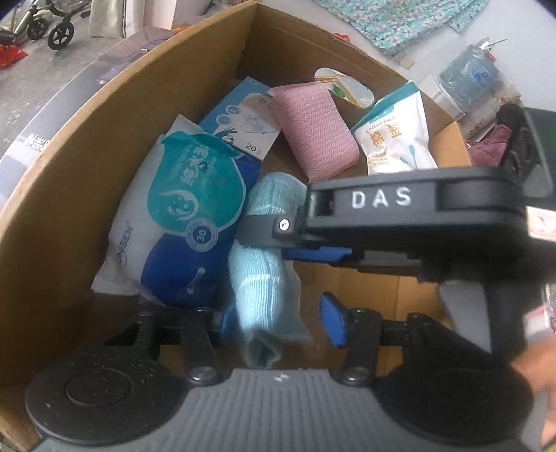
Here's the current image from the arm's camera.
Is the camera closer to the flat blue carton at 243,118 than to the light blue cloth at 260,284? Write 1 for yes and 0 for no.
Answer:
0
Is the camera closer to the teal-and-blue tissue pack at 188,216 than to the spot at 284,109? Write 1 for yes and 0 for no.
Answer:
1
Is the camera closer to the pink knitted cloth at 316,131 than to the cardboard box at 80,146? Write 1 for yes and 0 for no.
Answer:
0
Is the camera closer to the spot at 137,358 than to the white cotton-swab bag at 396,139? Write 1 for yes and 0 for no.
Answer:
1
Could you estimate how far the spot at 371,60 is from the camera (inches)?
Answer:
9.1 inches
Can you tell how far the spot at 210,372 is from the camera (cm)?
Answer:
6.1 centimetres
